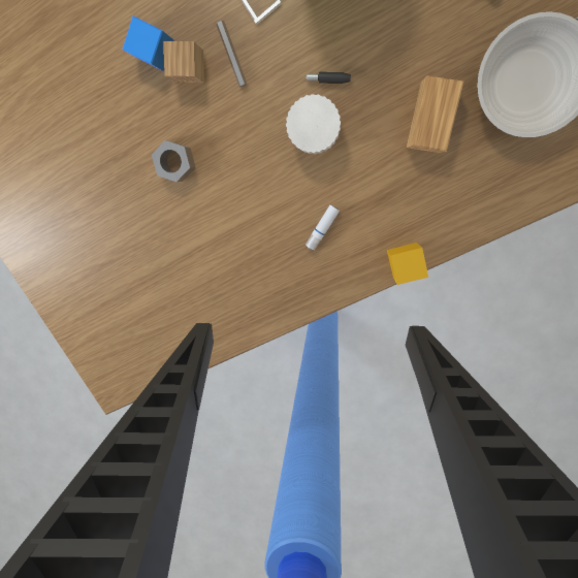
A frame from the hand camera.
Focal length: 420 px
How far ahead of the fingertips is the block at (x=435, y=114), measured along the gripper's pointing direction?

24.3 centimetres

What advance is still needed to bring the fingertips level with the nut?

27.1 centimetres

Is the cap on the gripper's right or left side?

right

